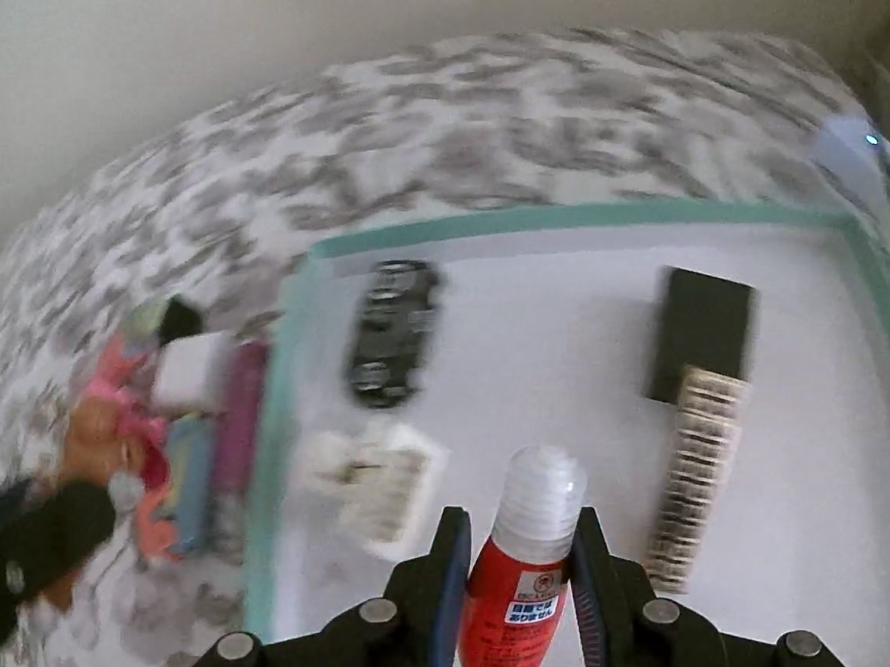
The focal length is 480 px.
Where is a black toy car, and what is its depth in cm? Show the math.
Pixel: (398, 310)
Opposite edges: (376, 408), (409, 260)
Apparent size = √((409 - 376)² + (408 - 260)²) = 152 px
Actual size ≈ 6.8 cm
Depth = focal length × actual size / apparent size = 480 × 6.8 / 152 = 21.5 cm
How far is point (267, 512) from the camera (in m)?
0.180
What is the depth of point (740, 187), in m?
0.243
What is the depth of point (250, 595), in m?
0.158
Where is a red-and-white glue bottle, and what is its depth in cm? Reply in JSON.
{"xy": [519, 579], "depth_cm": 11.0}
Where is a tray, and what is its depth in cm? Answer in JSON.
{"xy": [833, 523], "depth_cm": 16.6}
